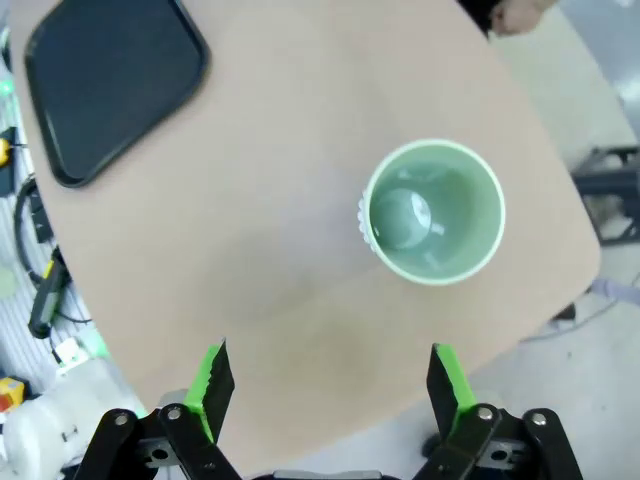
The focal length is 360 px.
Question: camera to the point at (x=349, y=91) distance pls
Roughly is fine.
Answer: Estimated at 14 in.

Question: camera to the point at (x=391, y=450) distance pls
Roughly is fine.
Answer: Estimated at 53 in.

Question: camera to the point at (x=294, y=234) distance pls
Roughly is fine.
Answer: Estimated at 15 in.

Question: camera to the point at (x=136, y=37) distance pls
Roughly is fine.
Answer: Estimated at 15 in.

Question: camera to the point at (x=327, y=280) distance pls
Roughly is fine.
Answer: Estimated at 15 in.

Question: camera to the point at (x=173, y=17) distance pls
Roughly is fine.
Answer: Estimated at 15 in.

